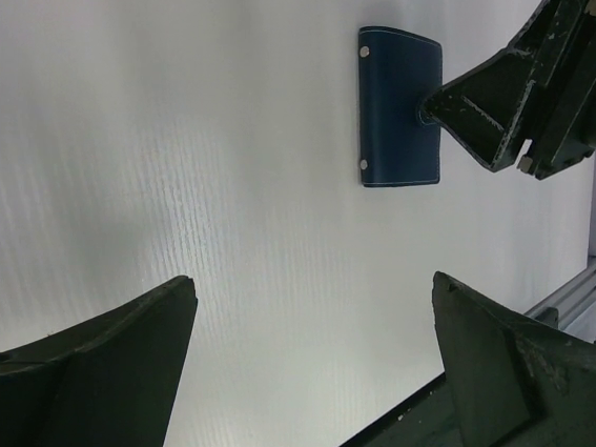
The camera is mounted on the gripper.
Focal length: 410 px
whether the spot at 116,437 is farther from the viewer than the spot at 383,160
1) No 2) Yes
1) No
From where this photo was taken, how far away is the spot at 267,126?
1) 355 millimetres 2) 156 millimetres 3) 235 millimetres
3) 235 millimetres
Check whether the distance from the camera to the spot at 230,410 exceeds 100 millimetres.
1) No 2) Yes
2) Yes
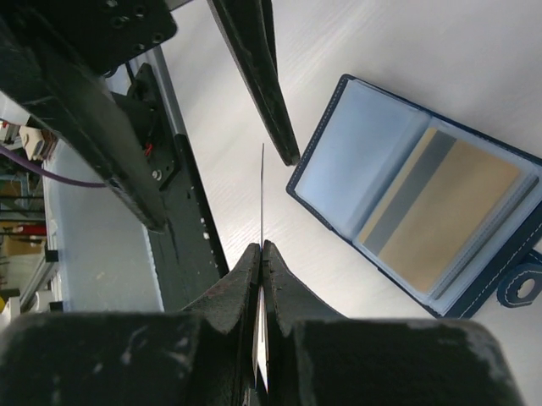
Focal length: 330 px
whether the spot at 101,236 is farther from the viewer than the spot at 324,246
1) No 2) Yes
2) Yes
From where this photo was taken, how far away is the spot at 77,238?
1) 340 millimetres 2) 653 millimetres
2) 653 millimetres
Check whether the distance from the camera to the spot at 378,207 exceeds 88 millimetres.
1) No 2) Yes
2) Yes
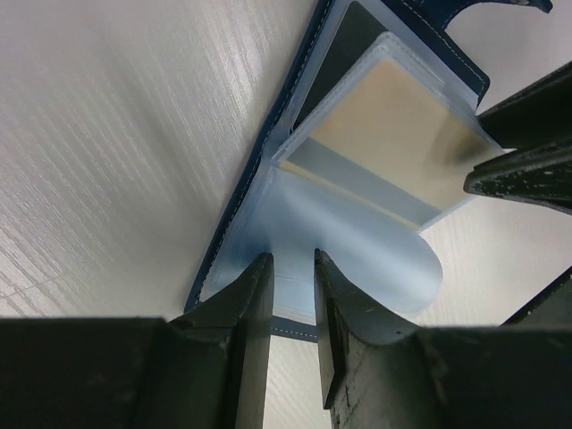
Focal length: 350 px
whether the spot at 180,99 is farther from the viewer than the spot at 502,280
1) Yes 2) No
2) No
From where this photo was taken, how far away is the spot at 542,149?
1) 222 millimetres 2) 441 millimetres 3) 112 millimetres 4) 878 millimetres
3) 112 millimetres
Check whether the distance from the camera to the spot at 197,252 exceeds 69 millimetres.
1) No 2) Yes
2) Yes
